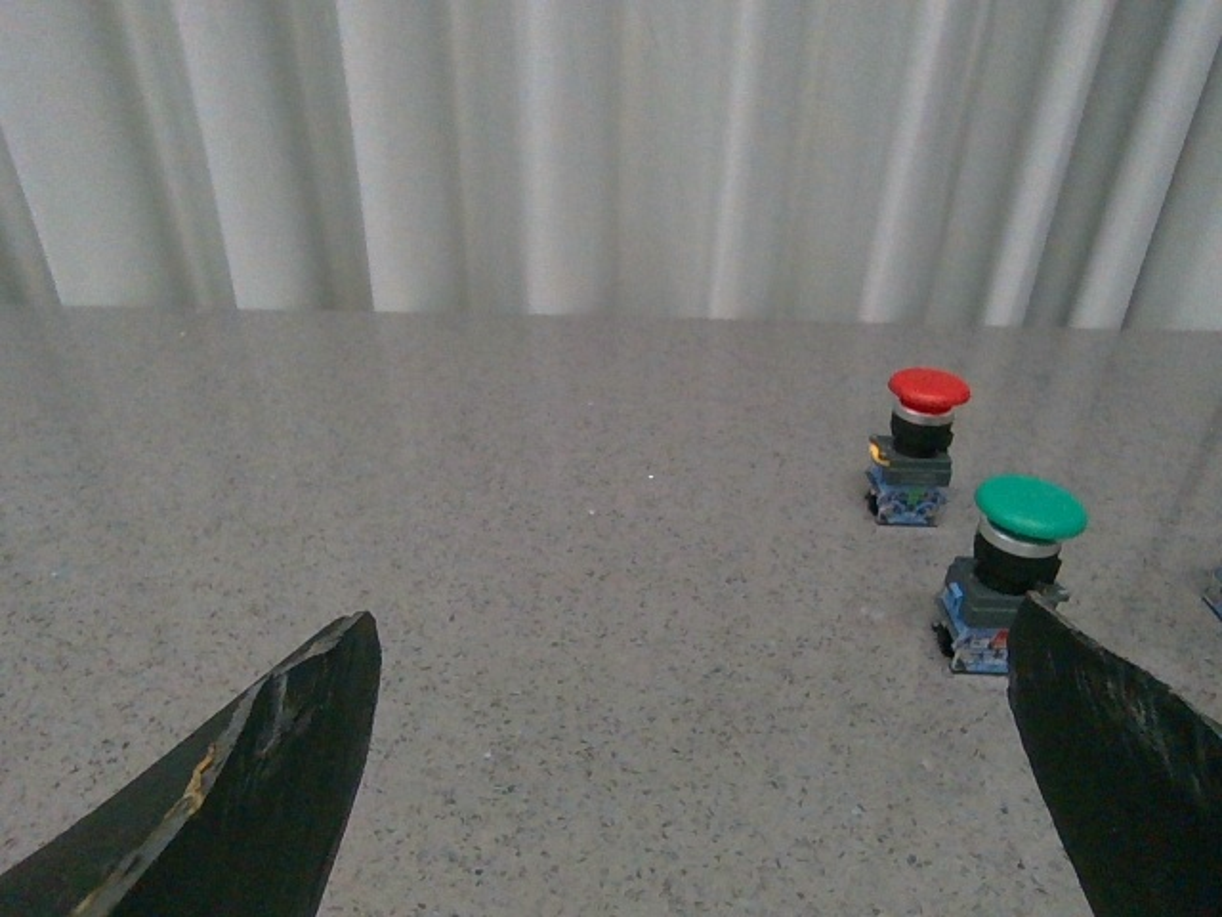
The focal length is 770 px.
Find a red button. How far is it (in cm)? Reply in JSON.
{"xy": [927, 390], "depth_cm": 36.1}
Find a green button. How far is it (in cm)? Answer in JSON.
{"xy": [1037, 511], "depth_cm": 27.6}
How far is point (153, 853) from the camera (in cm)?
6.0
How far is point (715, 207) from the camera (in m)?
0.63
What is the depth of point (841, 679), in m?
0.30
